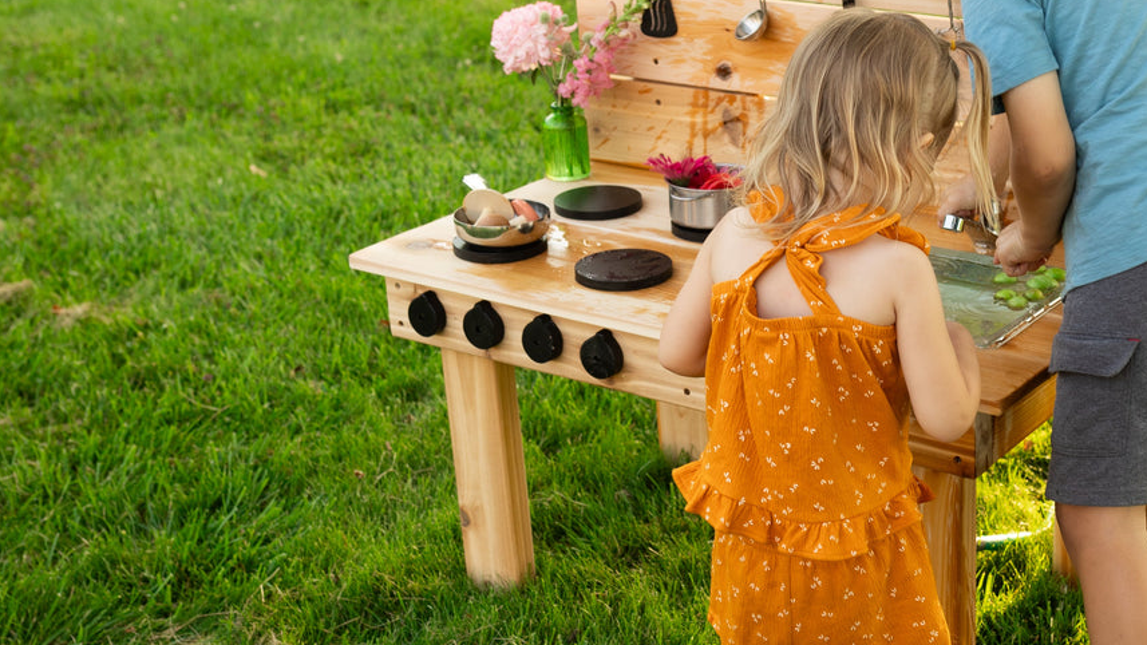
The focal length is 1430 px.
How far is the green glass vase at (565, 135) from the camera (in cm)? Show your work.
Edge pixels: (560, 99), (568, 180)
Actual size ≈ 18.5 cm
Size in the image = √((568 − 560)² + (180 − 99)²) = 81 px
Depth = focal length × actual size ÷ size in the image = 1430 × 18.5 ÷ 81 = 326.6 cm
